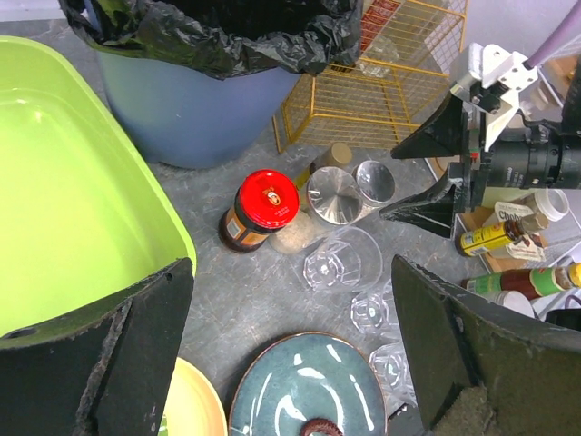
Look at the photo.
- Tell me the along-axis distance from the gripper's tips to the cap located at (x=269, y=194).
- Around 18.4 centimeters
- I need to line up with the cap located at (x=269, y=194). How far sideways?
- Left by 2.5 centimeters
